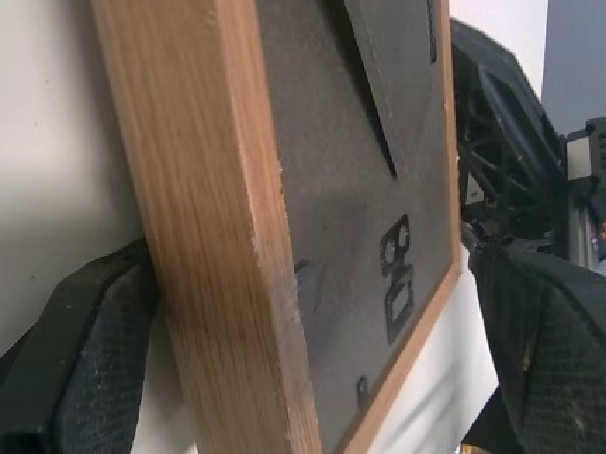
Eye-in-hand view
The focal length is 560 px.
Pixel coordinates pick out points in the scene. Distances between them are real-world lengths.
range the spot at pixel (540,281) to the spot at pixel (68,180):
7.0 cm.
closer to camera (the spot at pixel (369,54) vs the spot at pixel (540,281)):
The spot at pixel (540,281).
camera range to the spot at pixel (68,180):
8.2 cm.
